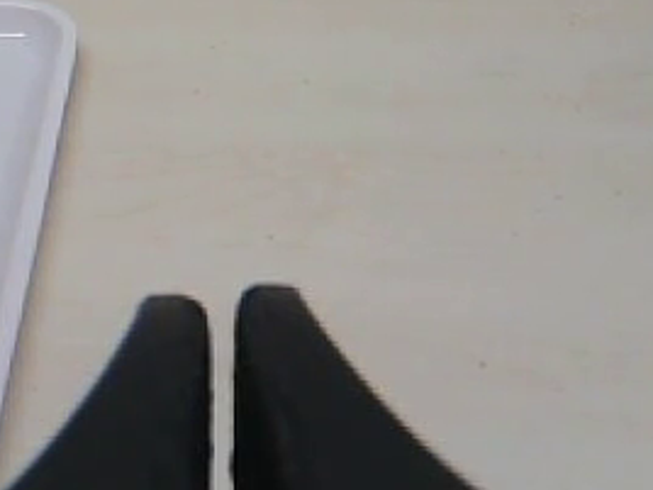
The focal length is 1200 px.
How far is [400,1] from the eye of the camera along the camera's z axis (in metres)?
0.544

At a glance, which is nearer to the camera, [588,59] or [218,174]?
[218,174]

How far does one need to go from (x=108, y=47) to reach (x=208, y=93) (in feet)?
0.180

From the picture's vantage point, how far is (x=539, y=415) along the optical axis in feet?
1.222

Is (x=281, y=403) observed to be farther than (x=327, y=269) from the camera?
No

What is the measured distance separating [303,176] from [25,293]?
116 millimetres

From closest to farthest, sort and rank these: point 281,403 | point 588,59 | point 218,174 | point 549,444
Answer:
point 281,403, point 549,444, point 218,174, point 588,59

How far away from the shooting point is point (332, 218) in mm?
429

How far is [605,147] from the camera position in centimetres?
47.2

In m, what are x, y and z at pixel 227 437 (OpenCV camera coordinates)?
(-0.010, 0.019, 0.121)

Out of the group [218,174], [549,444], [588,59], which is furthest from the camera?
[588,59]

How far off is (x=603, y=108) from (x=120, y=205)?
0.648 ft

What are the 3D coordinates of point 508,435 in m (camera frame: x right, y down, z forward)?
(0.051, 0.054, 0.366)

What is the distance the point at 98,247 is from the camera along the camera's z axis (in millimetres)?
409

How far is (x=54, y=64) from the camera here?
475mm

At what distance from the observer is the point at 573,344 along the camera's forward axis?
39.5 centimetres

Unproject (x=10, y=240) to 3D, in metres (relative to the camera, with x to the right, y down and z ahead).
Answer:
(-0.108, -0.001, 0.404)

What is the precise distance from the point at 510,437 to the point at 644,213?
0.119 meters

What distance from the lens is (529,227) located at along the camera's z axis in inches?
17.10

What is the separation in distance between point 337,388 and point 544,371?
29.8 centimetres

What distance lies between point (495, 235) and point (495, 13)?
14.9 cm

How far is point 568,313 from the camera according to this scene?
40.5 centimetres
